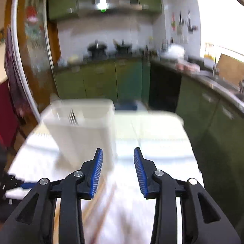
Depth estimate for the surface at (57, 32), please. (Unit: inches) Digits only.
51.5
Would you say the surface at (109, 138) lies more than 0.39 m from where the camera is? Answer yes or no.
No.
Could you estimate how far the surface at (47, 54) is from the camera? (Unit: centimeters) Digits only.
113.1
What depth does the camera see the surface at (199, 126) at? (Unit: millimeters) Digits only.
708
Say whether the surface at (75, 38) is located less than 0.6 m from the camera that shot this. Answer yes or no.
No.
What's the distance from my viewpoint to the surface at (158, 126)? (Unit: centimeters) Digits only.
39.1
